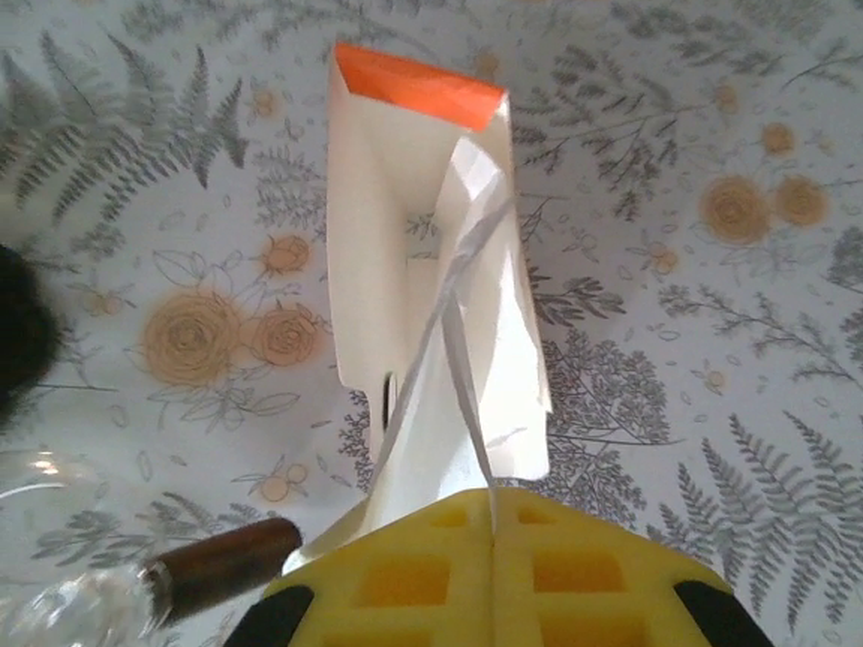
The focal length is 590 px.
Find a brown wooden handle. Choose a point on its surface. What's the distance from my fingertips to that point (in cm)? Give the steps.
Where the fingertips would meet: at (491, 517), depth ≈ 9.3 cm
Brown wooden handle: at (225, 565), depth ≈ 18.7 cm
Forward = object depth − fingertip depth = 18.7 − 9.3 = 9.4 cm
Right of the fingertips ≈ -8.5 cm
Down from the fingertips ≈ 5.2 cm
Distance = √(forward² + right² + down²) = √(9.4² + (-8.5)² + 5.2²) = 13.7 cm
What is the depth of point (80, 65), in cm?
28.6
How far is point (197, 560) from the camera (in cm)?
18.0
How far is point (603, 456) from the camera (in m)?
0.278
